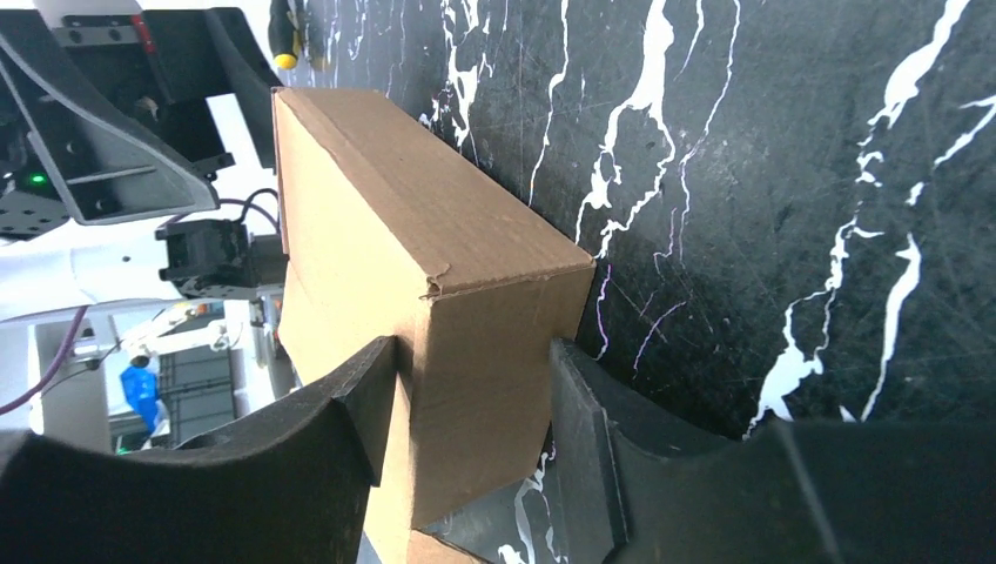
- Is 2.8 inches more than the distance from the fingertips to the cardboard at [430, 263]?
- Yep.
